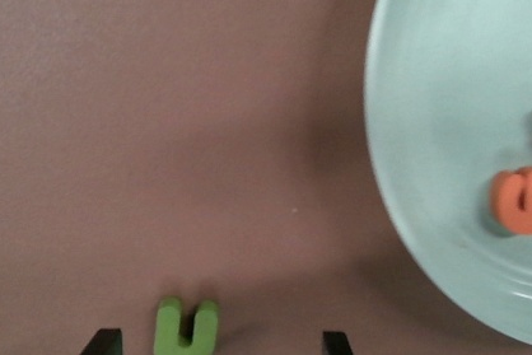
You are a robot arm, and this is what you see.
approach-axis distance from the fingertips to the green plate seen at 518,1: 20 mm
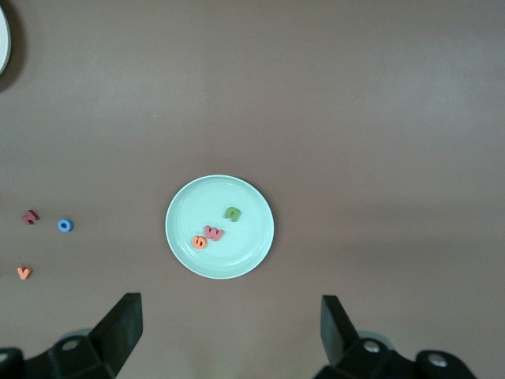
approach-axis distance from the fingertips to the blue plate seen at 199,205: 409 mm
